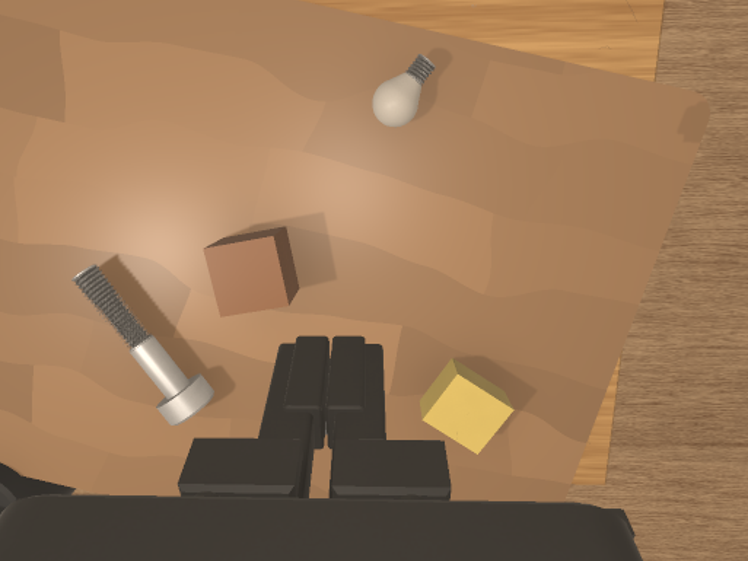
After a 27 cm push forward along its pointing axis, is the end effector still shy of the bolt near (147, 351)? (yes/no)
no

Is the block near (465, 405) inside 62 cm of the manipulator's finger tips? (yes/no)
yes

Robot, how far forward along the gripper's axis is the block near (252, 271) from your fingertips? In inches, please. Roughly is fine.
approximately 7 in

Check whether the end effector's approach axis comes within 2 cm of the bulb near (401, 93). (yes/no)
no

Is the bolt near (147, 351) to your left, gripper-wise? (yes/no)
yes

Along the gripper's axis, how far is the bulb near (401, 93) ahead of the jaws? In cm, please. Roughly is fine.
approximately 23 cm

